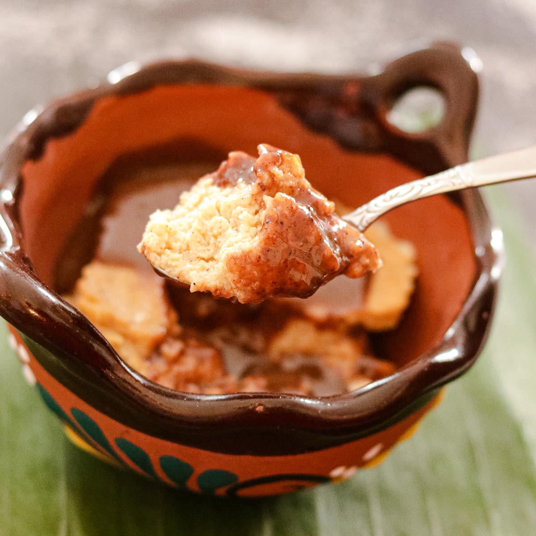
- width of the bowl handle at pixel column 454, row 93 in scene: 3.3 centimetres.
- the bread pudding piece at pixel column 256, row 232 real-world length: 5.1 centimetres.
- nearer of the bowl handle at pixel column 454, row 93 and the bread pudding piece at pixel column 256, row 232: The bread pudding piece.
